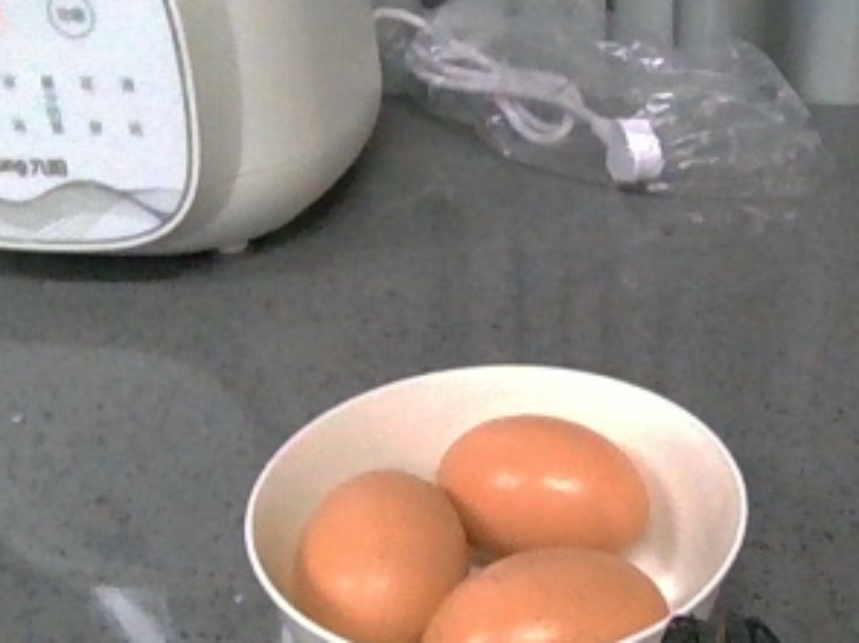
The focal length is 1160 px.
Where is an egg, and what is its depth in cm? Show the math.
Pixel: (543, 606)
Opposite edges: (430, 620), (655, 588)
Apparent size = √((655 - 430)² + (620 - 588)²) = 227 px
True size ≈ 5.1 cm
Distance = focal length · true size / apparent size = 1160 · 5.1 / 227 = 26.1 cm
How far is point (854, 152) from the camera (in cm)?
62.4
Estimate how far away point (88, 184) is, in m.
0.443
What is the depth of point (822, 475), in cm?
36.7
